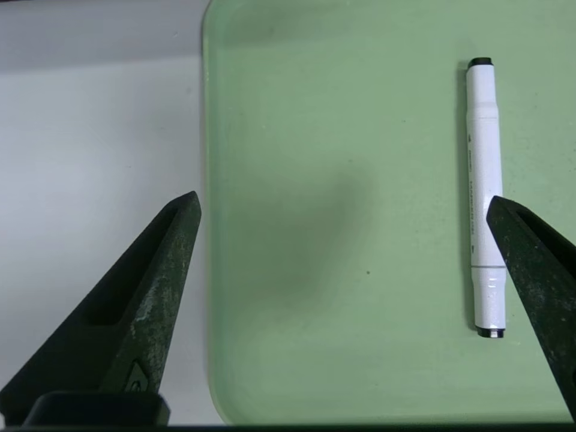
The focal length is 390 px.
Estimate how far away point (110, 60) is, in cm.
24.4
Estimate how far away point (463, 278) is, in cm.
22.1
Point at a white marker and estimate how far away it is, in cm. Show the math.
Pixel: (489, 270)
Opposite edges: (479, 57), (491, 337)
Size in the image = √((491 - 479)² + (337 - 57)²) = 280 px
True size ≈ 15.7 cm
Depth = focal length × true size / size in the image = 390 × 15.7 / 280 = 21.9 cm
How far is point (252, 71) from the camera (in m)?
0.238
